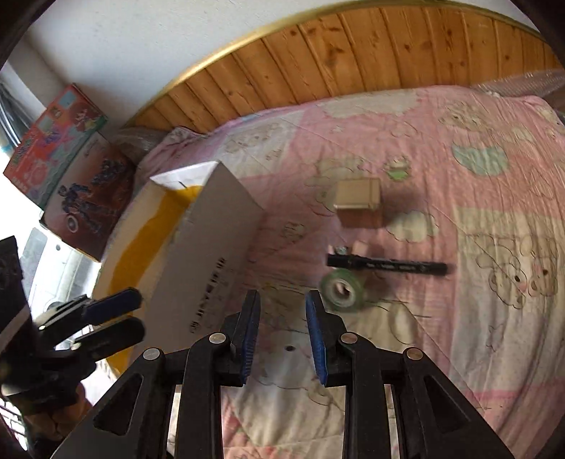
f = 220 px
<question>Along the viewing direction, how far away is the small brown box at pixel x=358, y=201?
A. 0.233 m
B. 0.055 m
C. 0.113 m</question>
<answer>A. 0.233 m</answer>
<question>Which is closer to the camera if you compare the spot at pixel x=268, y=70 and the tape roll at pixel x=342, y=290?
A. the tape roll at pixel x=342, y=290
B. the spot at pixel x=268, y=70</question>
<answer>A. the tape roll at pixel x=342, y=290</answer>
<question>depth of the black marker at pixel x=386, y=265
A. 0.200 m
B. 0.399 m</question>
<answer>A. 0.200 m</answer>
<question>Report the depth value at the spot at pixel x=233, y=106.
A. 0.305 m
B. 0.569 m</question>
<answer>B. 0.569 m</answer>
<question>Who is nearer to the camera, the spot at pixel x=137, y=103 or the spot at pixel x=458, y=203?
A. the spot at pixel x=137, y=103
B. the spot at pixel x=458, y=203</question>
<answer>B. the spot at pixel x=458, y=203</answer>
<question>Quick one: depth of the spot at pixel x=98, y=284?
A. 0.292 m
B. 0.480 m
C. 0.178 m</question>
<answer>A. 0.292 m</answer>
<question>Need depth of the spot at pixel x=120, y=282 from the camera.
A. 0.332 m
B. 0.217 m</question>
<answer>A. 0.332 m</answer>
